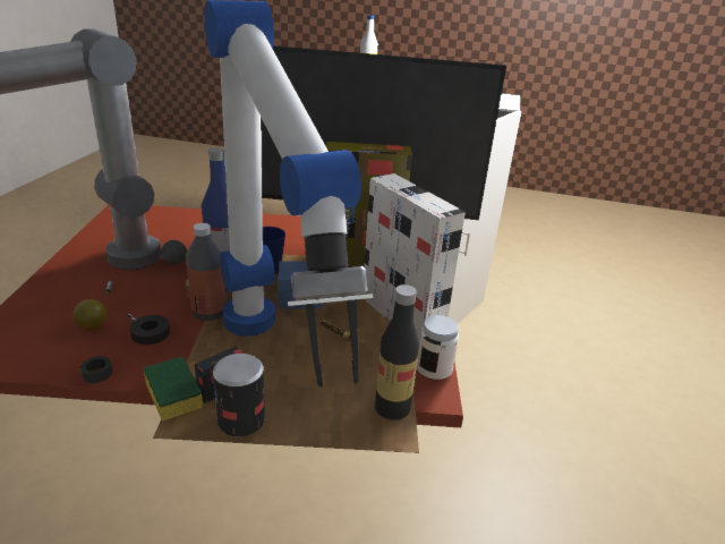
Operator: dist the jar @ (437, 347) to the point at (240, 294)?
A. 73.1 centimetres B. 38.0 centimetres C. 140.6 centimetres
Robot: B. 38.0 centimetres
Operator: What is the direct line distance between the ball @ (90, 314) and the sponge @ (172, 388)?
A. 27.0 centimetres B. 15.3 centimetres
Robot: A. 27.0 centimetres
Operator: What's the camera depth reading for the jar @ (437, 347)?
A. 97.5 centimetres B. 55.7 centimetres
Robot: A. 97.5 centimetres
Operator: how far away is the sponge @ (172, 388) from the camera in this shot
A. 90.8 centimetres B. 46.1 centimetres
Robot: A. 90.8 centimetres
